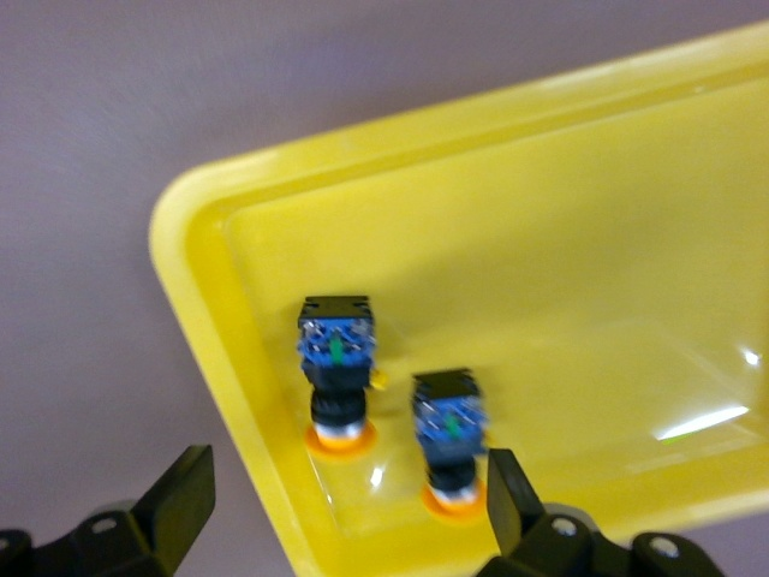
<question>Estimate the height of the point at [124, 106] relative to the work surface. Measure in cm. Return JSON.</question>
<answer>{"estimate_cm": 0.0}</answer>
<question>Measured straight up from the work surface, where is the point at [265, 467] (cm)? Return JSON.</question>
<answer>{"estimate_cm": 3.1}</answer>
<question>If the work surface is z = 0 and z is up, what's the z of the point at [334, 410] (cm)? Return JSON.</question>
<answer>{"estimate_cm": 2.9}</answer>
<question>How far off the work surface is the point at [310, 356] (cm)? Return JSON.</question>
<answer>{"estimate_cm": 3.0}</answer>
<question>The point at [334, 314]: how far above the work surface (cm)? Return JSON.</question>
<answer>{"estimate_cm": 2.2}</answer>
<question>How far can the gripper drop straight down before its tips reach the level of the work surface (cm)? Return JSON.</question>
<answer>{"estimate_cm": 8.9}</answer>
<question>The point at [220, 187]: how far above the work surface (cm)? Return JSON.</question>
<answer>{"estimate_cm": 2.6}</answer>
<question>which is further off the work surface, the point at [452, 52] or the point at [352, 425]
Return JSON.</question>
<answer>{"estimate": "point at [352, 425]"}</answer>
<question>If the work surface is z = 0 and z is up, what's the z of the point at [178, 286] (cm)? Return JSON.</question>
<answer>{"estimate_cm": 3.1}</answer>
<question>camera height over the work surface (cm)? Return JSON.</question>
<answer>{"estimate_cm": 22.2}</answer>
